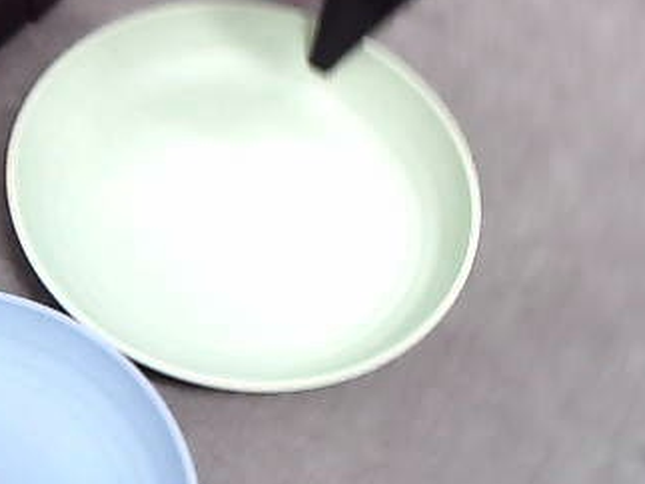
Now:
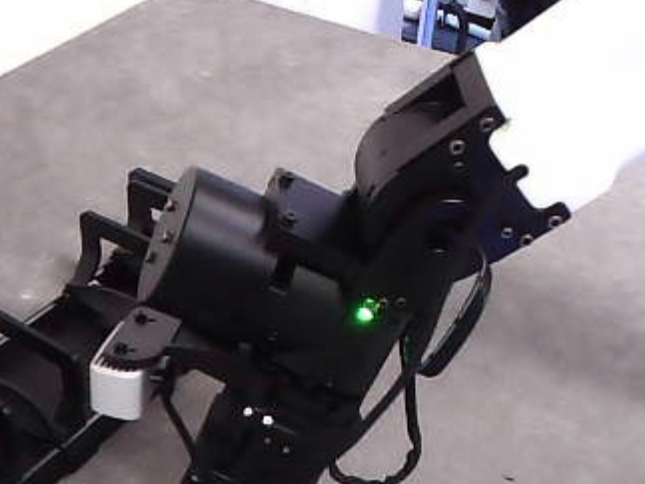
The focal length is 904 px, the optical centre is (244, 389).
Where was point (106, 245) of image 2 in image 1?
out of view
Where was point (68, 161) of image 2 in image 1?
out of view
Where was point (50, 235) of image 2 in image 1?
out of view
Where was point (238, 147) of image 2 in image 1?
out of view
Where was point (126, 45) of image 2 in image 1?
out of view
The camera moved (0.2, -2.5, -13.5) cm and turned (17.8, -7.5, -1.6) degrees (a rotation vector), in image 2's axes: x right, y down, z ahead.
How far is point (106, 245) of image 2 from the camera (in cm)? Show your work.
Match in image 1: out of view, so can't triangulate
Estimated depth ≈ 69.6 cm
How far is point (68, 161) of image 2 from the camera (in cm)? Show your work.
Match in image 1: out of view, so can't triangulate
Estimated depth ≈ 83.7 cm
